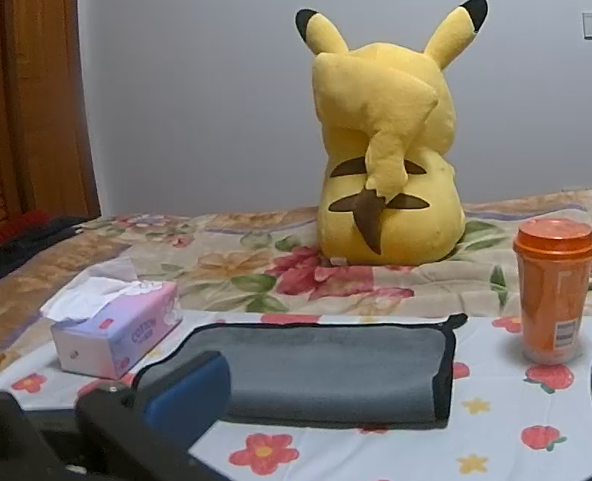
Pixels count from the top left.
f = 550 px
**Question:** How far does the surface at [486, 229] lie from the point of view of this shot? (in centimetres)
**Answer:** I'd say 97.0cm.

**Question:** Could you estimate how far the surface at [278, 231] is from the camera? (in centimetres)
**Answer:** It's about 112.7cm away.

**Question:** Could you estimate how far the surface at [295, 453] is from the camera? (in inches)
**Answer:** Around 16.9in.

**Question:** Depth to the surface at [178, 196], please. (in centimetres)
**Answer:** 215.3cm or so.

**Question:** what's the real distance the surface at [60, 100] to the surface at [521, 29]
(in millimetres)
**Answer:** Estimated: 1731mm.

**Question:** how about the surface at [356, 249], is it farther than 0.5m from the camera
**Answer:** yes

